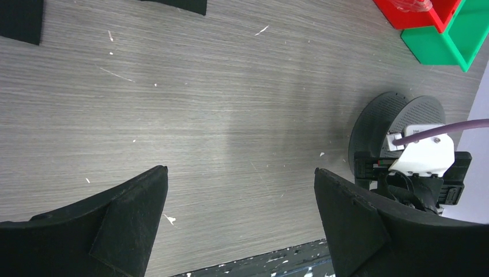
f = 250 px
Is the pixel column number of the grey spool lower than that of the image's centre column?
No.

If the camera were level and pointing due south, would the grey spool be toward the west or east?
West.

